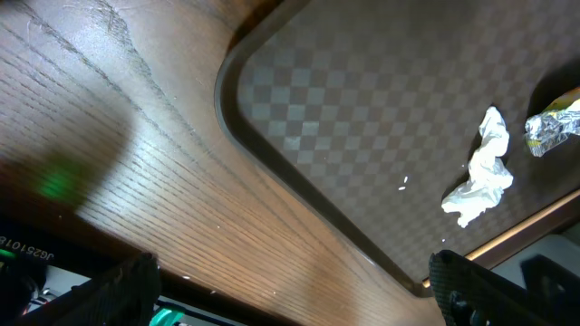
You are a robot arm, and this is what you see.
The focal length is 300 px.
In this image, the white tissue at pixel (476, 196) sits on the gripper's right.
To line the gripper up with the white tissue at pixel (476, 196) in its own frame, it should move 18.3 cm right and 8.4 cm down.
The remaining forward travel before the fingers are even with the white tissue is 17.5 cm.
